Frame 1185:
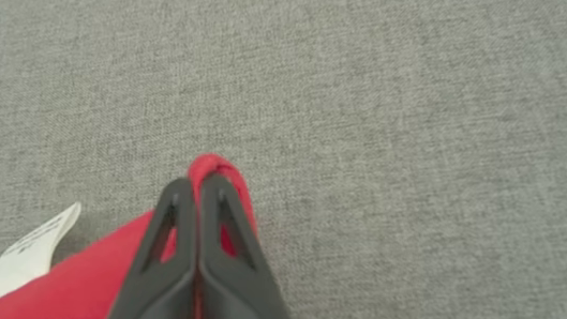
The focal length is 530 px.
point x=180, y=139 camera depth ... 0.173 m.
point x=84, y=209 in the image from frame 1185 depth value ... 0.162 m.
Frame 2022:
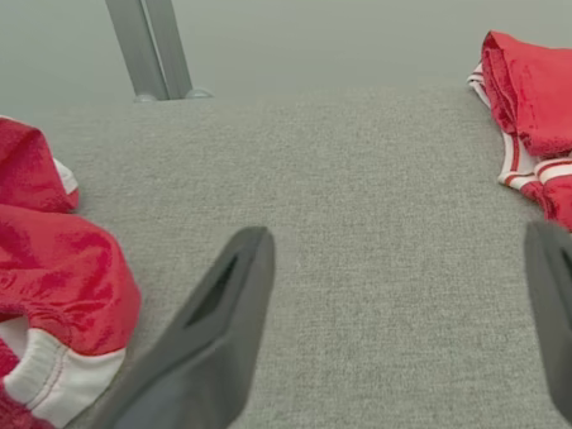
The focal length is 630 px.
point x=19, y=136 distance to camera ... 0.322 m.
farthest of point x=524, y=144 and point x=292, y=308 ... Point x=524, y=144.
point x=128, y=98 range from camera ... 0.847 m.
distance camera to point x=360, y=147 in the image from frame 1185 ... 0.167 m.
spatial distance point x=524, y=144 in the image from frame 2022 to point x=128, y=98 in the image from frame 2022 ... 0.632 m.
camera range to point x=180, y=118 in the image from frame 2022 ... 0.452 m.
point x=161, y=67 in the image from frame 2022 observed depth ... 0.818 m.
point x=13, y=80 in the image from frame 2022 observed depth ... 0.846 m.
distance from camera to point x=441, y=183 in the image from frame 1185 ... 0.159 m.
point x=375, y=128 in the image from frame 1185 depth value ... 0.169 m.
